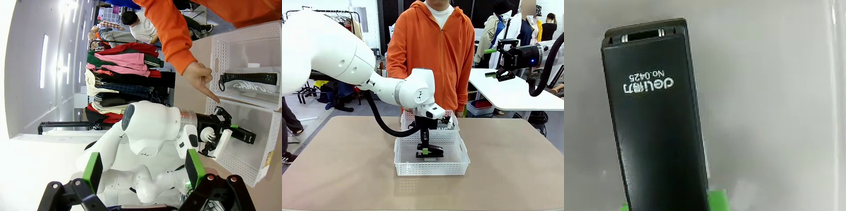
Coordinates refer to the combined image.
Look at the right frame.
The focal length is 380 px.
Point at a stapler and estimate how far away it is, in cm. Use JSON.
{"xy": [659, 170], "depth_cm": 12.0}
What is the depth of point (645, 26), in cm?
12.9
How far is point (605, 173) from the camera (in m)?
0.180
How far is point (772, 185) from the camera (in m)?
0.197
